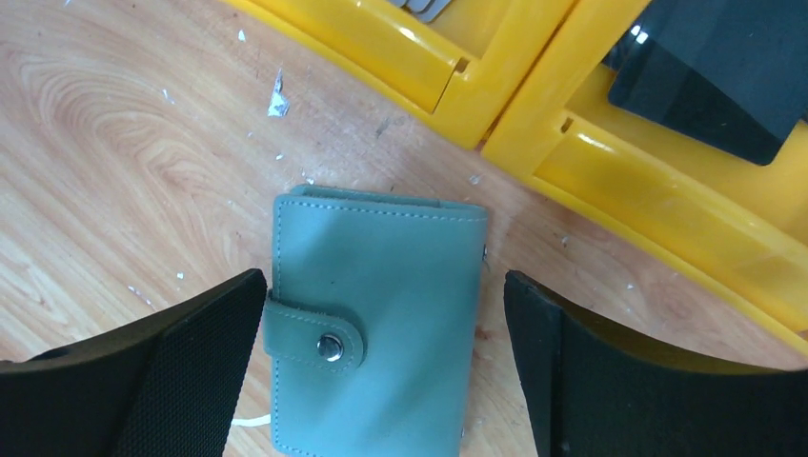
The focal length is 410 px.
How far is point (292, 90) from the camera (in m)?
0.156
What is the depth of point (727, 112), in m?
0.129
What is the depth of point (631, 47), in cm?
12.9
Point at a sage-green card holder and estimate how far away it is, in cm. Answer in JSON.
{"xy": [381, 286], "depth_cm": 13.8}
